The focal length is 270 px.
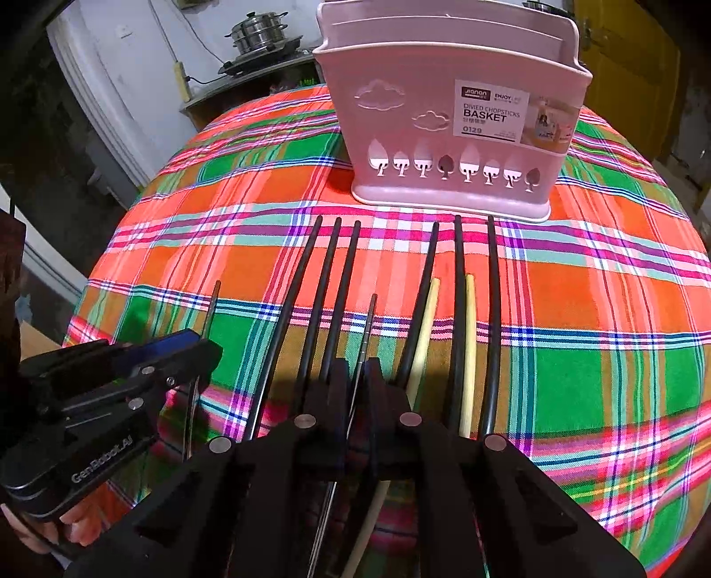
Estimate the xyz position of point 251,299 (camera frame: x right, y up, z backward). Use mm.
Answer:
(-62, 0, -159)

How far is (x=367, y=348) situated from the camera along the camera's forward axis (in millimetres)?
131

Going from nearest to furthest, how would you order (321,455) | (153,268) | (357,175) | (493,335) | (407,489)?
(321,455) < (407,489) < (493,335) < (357,175) < (153,268)

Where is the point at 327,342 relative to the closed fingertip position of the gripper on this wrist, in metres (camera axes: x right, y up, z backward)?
(-0.014, 0.015, -0.006)

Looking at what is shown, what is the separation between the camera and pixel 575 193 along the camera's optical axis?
149 mm

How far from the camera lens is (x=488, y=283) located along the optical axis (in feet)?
0.436

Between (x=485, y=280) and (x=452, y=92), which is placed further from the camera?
(x=485, y=280)

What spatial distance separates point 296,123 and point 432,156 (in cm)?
21.4

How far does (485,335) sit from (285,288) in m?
0.112

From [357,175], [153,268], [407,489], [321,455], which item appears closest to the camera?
[321,455]

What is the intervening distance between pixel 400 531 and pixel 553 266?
159 mm

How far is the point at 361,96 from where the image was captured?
11.3 centimetres

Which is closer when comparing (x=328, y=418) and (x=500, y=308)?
(x=328, y=418)

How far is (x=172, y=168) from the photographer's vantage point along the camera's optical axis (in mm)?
307

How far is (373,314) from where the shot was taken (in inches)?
5.46

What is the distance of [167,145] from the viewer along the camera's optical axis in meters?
0.900

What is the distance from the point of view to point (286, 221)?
0.183 m

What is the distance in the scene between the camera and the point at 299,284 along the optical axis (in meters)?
0.156

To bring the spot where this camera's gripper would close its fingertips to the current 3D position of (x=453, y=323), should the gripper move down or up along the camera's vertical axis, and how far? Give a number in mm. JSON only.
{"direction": "up", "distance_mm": 24}

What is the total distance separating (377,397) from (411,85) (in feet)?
0.454

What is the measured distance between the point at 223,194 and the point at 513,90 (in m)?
0.239

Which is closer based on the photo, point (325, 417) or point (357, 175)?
point (325, 417)

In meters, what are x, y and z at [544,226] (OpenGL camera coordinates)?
(0.125, 0.047, -0.142)

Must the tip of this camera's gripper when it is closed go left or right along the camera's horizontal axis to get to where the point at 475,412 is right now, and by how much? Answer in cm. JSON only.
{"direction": "right", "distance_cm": 5.2}

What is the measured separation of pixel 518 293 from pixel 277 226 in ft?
0.521

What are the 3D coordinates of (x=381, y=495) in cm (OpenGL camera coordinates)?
(1.2, -8.4, -9.5)

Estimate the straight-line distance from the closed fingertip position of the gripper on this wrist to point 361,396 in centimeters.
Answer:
1.3
